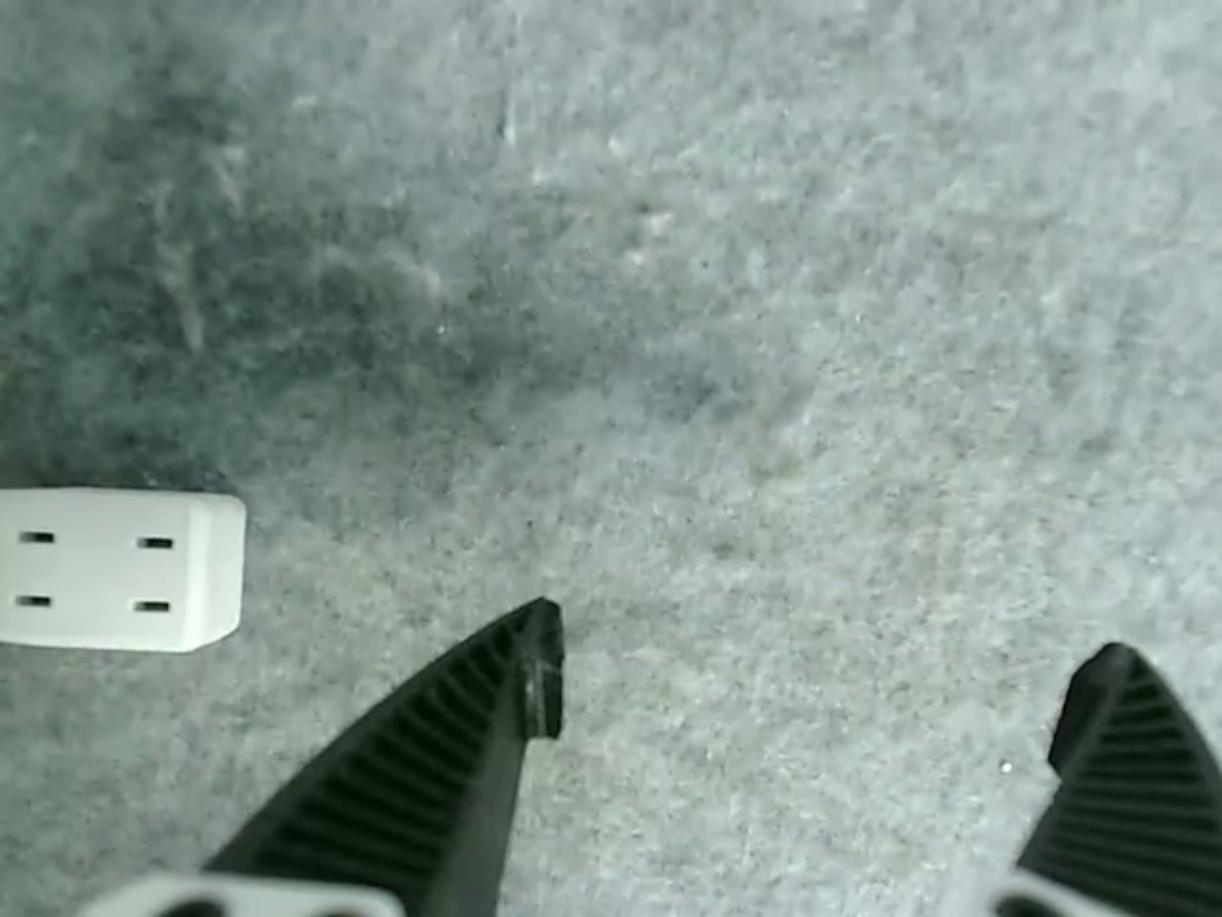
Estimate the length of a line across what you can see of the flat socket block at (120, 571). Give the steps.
Real span ≈ 2.9 cm
Edge pixels: (118, 651), (123, 490)
Apparent span = √((123 − 118)² + (651 − 490)²) = 161 px
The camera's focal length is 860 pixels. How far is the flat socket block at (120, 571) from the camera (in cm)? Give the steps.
Depth = focal length × real span ÷ apparent span = 860 × 2.9 ÷ 161 = 15.5 cm
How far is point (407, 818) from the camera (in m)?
0.09
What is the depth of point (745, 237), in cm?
17.3
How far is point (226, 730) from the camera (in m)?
0.18
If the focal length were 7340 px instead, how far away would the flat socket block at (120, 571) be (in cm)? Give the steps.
Depth = focal length × real span ÷ apparent span = 7340 × 2.9 ÷ 161 = 132.2 cm
